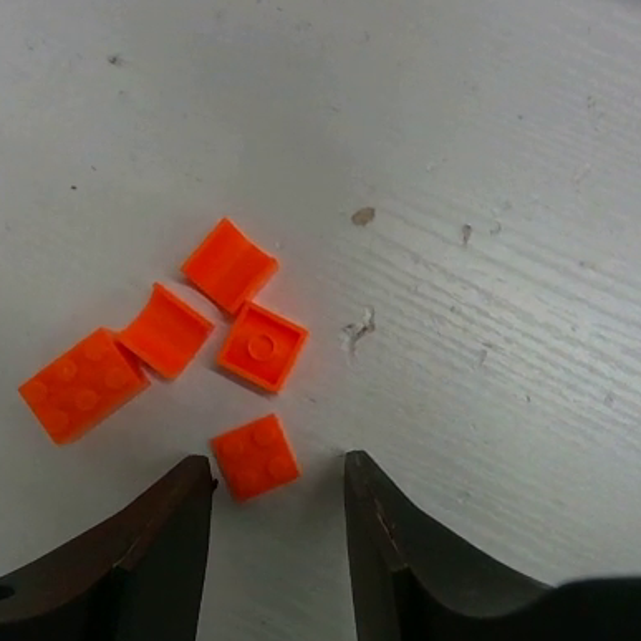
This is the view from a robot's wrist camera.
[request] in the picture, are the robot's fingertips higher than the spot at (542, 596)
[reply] Yes.
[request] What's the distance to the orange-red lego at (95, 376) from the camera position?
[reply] 15 cm.
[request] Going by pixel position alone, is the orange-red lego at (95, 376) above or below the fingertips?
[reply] Above.
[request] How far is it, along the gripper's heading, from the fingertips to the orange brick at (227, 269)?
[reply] 3 cm.
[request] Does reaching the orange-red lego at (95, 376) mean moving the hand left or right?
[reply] Left.
